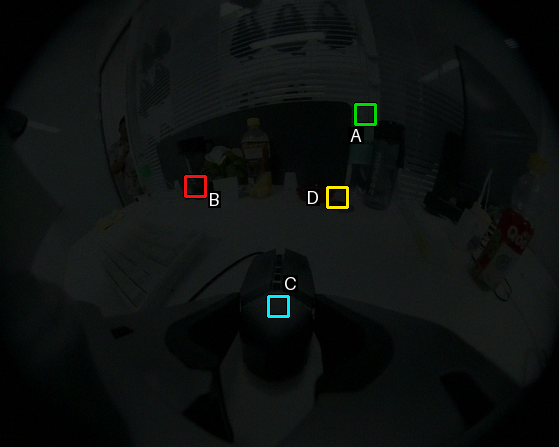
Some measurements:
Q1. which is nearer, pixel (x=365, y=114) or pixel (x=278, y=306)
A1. pixel (x=278, y=306)

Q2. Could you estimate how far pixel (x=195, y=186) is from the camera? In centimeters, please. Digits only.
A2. 35.8

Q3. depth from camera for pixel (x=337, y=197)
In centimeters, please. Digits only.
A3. 32.7

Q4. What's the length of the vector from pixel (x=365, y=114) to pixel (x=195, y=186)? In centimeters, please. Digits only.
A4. 53.4

